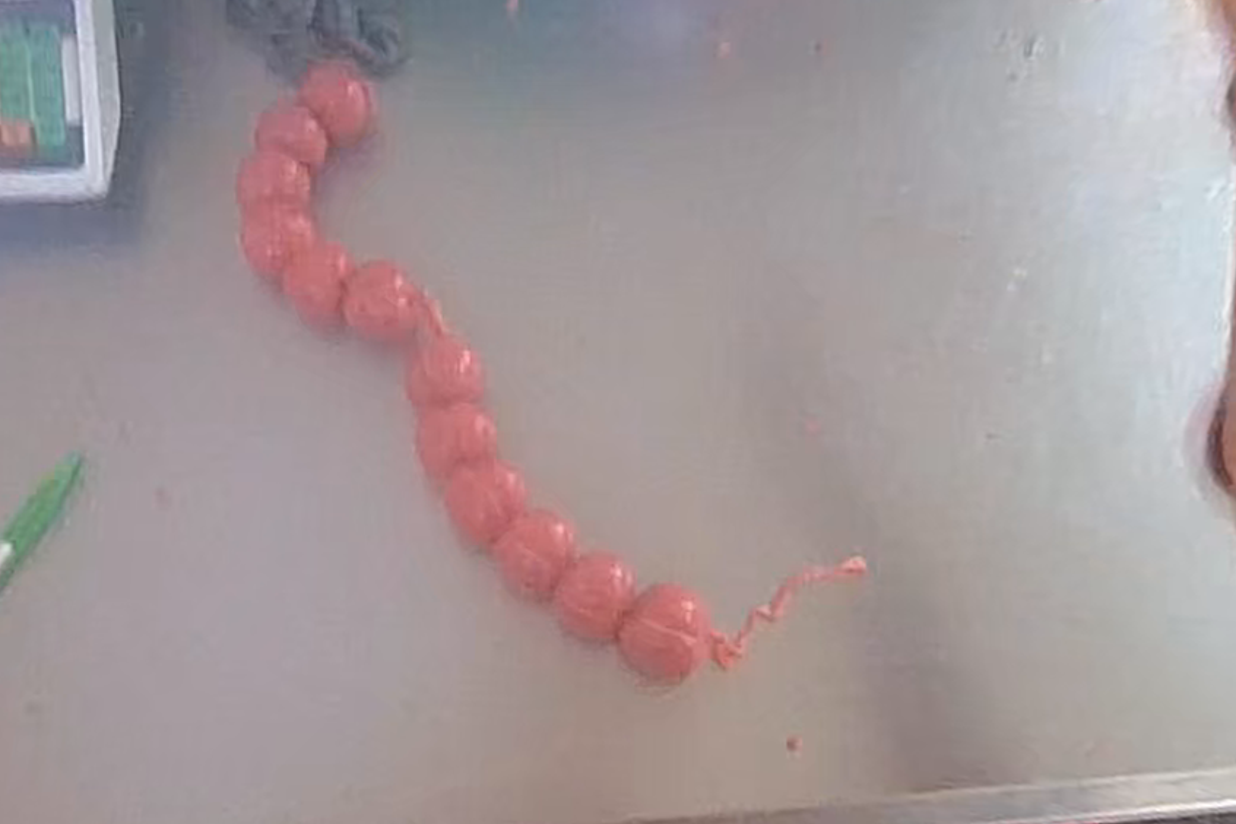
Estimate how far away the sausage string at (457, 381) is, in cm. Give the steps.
Opposite edges: (247, 151), (753, 638)
Real size ~ 34.2 cm
Apparent size = sqrt((753 - 247)**2 + (638 - 151)**2) = 702 px
Focal length ~ 1110 px
Distance from the camera = focal length * real size / apparent size = 1110 * 34.2 / 702 = 54.1 cm
